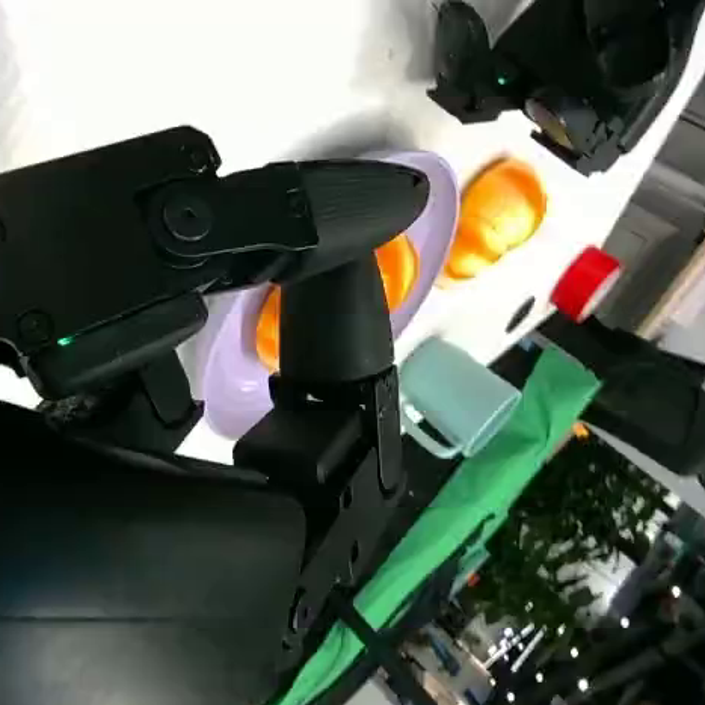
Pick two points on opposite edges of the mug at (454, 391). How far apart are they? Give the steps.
Actual size ≈ 9.1 cm
Edges: (417, 440), (477, 363)
Size in the image = sqrt((477 - 417)^2 + (440 - 363)^2) = 98 px
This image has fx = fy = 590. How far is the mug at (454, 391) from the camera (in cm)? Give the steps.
Depth = focal length * actual size / size in the image = 590 * 9.1 / 98 = 54.8 cm
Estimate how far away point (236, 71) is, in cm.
21.4
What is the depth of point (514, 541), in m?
3.75
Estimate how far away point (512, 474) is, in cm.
109.7
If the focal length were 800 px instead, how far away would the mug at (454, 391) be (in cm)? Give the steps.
Depth = focal length * actual size / size in the image = 800 * 9.1 / 98 = 74.3 cm
